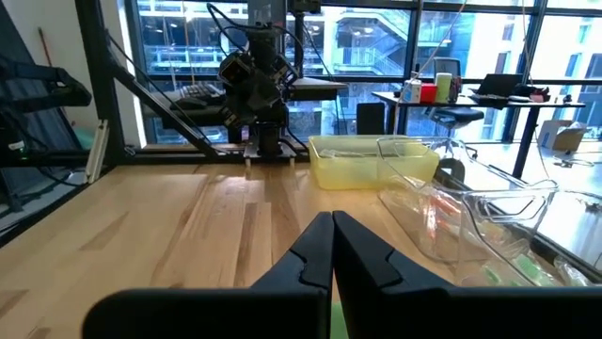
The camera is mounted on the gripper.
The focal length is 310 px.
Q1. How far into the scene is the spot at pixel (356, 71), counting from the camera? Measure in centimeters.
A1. 352.8

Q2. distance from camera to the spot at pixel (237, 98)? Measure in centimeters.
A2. 57.2

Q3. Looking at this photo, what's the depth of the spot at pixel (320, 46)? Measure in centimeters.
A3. 343.7

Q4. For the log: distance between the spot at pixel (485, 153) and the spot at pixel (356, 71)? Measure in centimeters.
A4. 187.7

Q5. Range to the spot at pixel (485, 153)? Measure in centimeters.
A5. 370.2

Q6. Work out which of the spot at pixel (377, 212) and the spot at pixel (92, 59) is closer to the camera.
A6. spot at pixel (377, 212)

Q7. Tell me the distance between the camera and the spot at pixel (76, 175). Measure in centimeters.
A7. 64.2

